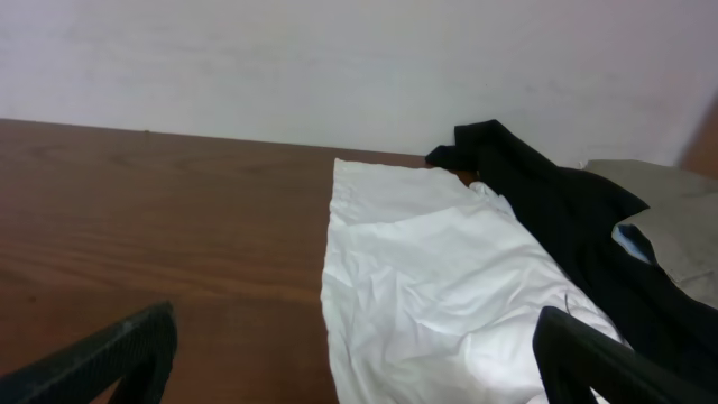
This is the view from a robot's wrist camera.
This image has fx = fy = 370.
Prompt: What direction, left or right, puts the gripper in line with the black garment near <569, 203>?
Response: right

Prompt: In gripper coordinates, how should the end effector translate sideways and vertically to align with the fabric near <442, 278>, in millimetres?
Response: right 83 millimetres and down 145 millimetres

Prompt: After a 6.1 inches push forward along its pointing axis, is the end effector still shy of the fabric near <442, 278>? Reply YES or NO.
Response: YES

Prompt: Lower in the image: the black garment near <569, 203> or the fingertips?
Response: the fingertips

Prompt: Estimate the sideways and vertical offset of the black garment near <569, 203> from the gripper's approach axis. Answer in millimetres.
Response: right 246 millimetres and down 106 millimetres

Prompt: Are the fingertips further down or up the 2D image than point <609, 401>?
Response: up

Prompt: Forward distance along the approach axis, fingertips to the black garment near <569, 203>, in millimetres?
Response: roughly 310 millimetres

